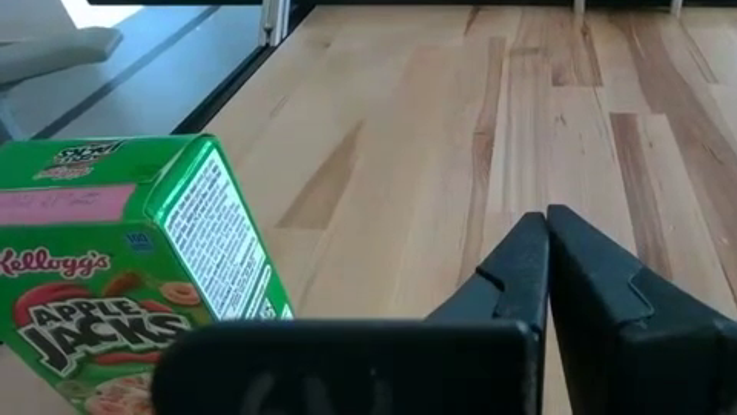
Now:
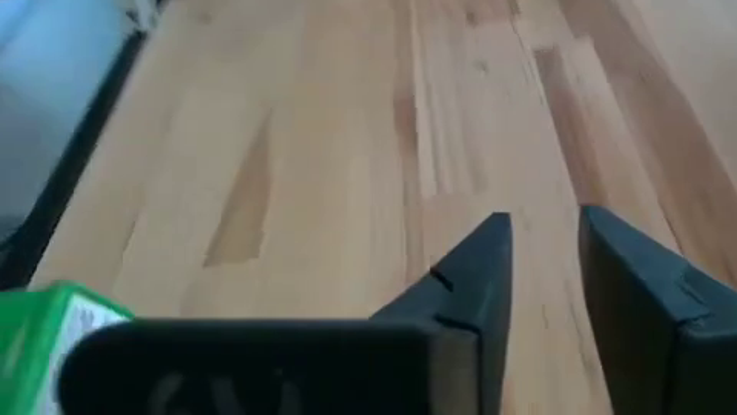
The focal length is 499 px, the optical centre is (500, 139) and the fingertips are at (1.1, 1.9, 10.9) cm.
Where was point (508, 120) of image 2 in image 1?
[579, 164]
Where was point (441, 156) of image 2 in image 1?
[511, 181]
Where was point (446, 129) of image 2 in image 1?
[518, 161]
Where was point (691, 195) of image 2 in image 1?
out of view
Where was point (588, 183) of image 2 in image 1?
[648, 225]
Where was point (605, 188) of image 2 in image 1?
[664, 232]
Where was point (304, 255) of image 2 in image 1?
[368, 237]
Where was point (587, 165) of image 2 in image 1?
[648, 210]
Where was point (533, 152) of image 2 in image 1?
[598, 193]
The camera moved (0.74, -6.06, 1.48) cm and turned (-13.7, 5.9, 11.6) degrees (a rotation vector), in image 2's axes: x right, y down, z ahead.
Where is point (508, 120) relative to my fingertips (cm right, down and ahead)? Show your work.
Match in image 1: (579, 164)
Lens distortion: small
Corrected for the turn = (579, 164) rotated by (13.7, -5.9, -11.6) degrees = (519, 33)
Disparity in y = 33 - 120 = -87 px
Pixels from centre = 33 - 139 = -106 px
Depth = (focal length * move down - pixels from centre * move ahead) / disparity = (499 * (-6.06) - (-106) * 1.48) / (-87) = (-3023.94 - (-156.88)) / (-87) = -2867.06 / (-87) = 33.0 cm
Right of the camera = (x - centre x) * depth / focal length = (508 - 500) * 33.0 / 499 = 0.5 cm
Down from the camera = (y - centre y) * depth / focal length = (120 - 139) * 33.0 / 499 = -1.3 cm
Offset = (right, down, depth) - fingertips = (0.5, -1.3, 33.0) - (1.1, 1.9, 10.9) = (-0.6, -3.2, 22.1) cm
Would the fingertips close on that exact spot? no
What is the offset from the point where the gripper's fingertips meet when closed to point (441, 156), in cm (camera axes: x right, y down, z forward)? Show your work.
Match in image 1: (511, 181)
Lens distortion: small
Corrected for the turn = (511, 181) rotated by (13.7, -5.9, -11.6) degrees = (456, 64)
Disparity in y = 64 - 156 = -92 px
Pixels from centre = 64 - 139 = -75 px
Depth = (focal length * move down - pixels from centre * move ahead) / disparity = (499 * (-6.06) - (-75) * 1.48) / (-92) = (-3023.94 - (-111)) / (-92) = -2912.94 / (-92) = 31.7 cm
Right of the camera = (x - centre x) * depth / focal length = (441 - 500) * 31.7 / 499 = -3.7 cm
Down from the camera = (y - centre y) * depth / focal length = (156 - 139) * 31.7 / 499 = 1.1 cm
Offset = (right, down, depth) - fingertips = (-3.7, 1.1, 31.7) - (1.1, 1.9, 10.9) = (-4.8, -0.8, 20.8) cm
Would the fingertips close on that exact spot? no
